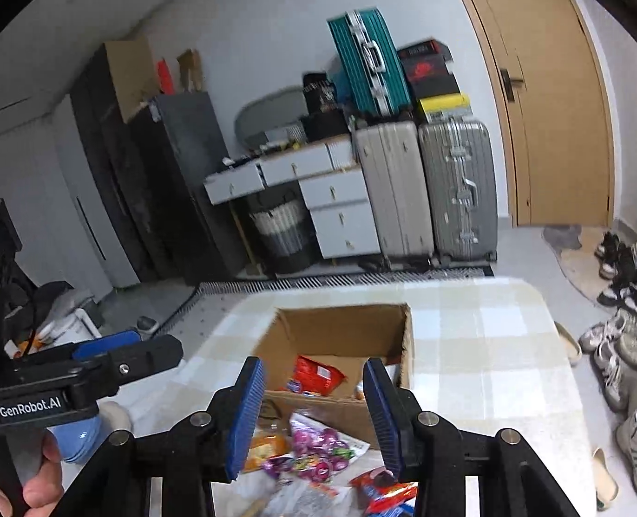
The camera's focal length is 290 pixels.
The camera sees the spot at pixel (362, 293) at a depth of 0.563 m.
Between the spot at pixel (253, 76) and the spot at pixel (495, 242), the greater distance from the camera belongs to the spot at pixel (253, 76).
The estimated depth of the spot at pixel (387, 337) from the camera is 0.365 m.
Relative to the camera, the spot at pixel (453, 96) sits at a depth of 1.143 m.
